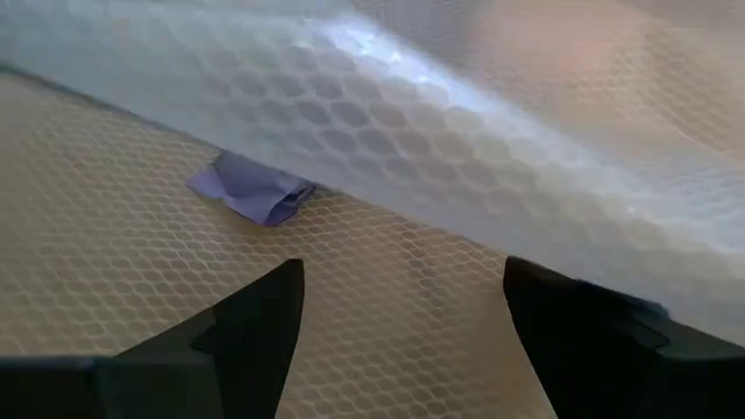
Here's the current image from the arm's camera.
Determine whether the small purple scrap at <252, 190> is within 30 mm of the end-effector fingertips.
No.
